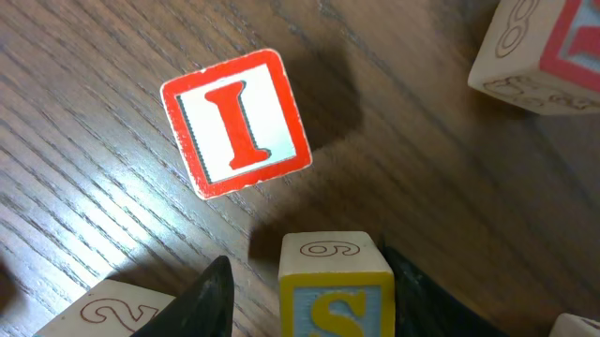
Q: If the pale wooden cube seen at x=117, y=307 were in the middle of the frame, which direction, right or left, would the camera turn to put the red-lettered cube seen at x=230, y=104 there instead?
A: right
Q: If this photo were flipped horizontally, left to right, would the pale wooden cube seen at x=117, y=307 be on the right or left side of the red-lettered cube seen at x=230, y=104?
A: right
